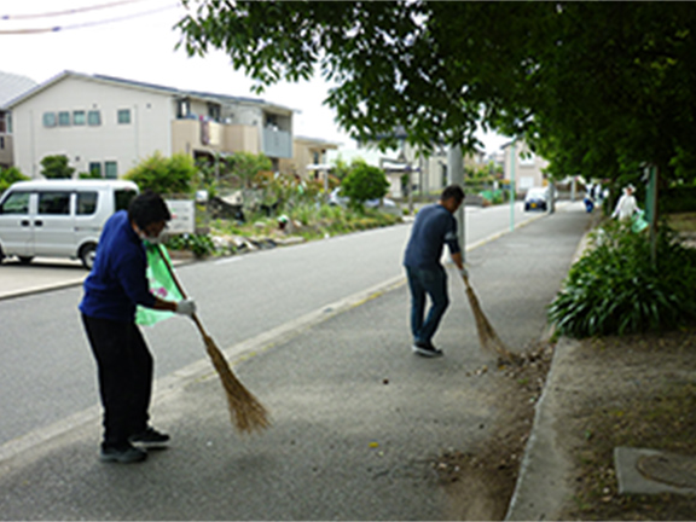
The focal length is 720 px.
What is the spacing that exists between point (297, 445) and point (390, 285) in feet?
24.9

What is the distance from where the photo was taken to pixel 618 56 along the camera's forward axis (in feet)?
21.7

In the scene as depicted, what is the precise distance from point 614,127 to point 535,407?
4.36 metres

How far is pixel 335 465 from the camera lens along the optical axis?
172 inches

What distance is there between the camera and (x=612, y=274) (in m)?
7.82

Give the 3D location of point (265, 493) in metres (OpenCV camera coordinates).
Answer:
(-0.46, 1.29, 4.00)

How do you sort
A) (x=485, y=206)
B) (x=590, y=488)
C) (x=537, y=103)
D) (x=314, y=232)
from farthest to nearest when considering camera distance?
1. (x=485, y=206)
2. (x=314, y=232)
3. (x=537, y=103)
4. (x=590, y=488)

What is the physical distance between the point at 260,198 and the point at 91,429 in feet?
71.7

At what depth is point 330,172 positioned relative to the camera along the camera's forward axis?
53.9 m

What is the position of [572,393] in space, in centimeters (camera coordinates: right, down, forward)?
(163, 96, 516)

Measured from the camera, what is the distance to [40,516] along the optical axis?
384cm

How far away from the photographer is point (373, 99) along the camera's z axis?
5.15 m

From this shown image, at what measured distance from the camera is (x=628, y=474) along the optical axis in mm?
3600

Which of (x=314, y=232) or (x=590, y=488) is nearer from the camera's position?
(x=590, y=488)

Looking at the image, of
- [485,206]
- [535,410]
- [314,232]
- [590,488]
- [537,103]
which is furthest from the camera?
[485,206]

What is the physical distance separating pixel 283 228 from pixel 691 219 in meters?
13.5

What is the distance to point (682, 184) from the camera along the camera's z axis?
26586mm

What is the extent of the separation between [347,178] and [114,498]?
1183 inches

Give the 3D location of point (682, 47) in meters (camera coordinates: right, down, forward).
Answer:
(3.08, -1.97, 6.52)

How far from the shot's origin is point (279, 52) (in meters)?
5.09

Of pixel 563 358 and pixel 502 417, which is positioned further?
pixel 563 358

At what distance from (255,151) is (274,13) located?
1444 inches

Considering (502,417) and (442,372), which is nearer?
(502,417)
